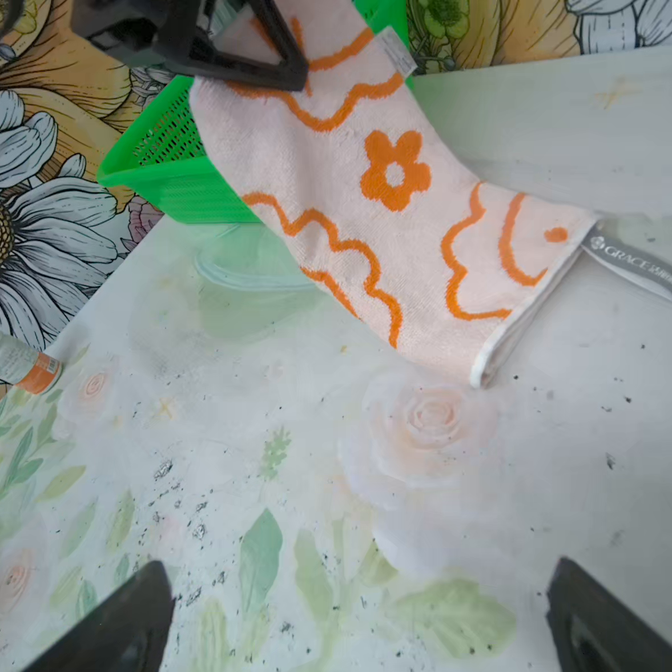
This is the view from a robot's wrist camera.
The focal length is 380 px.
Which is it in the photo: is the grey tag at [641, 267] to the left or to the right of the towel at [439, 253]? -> right
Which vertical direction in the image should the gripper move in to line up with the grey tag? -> up
